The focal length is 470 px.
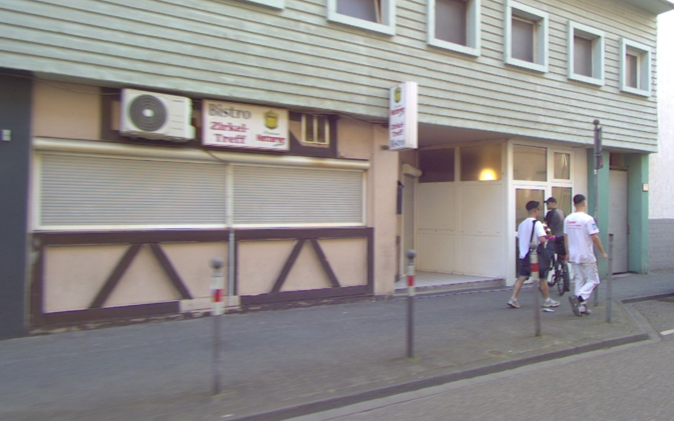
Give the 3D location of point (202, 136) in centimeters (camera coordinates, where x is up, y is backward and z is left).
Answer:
(96, -644, 178)

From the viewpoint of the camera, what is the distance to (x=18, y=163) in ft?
18.7

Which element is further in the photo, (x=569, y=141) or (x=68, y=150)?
(x=569, y=141)

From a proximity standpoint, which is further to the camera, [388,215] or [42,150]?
[388,215]

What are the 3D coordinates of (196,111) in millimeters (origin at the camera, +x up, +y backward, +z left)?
(1275, -6429, 1857)

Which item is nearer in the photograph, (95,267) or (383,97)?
(95,267)

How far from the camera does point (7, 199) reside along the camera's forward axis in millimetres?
5611

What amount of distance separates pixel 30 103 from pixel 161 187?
5.49 ft

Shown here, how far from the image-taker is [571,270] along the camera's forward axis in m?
6.76

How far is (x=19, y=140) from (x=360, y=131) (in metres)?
4.54

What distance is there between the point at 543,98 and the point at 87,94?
8.11 meters

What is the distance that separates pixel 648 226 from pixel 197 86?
11.3 meters

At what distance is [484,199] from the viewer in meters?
9.74

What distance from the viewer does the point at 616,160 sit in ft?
38.2

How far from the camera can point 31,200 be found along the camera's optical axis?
5832 mm

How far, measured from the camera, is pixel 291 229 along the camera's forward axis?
7.23m

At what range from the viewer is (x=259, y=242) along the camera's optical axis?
7.01m

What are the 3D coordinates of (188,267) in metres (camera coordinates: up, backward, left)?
(-0.74, -6.54, 1.99)

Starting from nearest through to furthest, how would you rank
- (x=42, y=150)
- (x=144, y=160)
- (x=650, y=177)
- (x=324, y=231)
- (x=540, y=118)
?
1. (x=42, y=150)
2. (x=144, y=160)
3. (x=324, y=231)
4. (x=540, y=118)
5. (x=650, y=177)

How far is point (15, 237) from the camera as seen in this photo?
18.5 feet

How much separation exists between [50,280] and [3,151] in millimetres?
1502

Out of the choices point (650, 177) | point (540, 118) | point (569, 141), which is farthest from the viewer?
point (650, 177)

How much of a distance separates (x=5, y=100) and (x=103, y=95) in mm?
957
